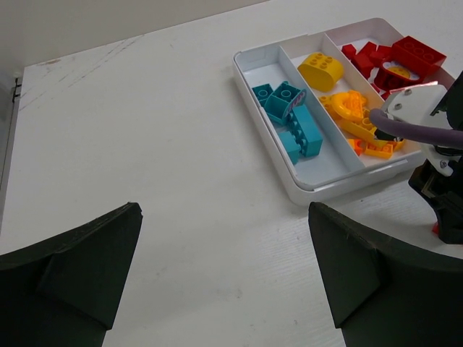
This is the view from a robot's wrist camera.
How far away from the fingertips is the glossy red lego at (409, 52), in mm? Leave out the unit. -> 395
To get my fingers lined up with the orange lego at (385, 152), which way and how far do I move sideways, in mm? Leave out the unit. Use signs: + is left. -> -200
How far ahead of the fingertips is the orange lego at (385, 152), measured along the gripper's pointing direction, in mm? Leave out the unit. -> 168
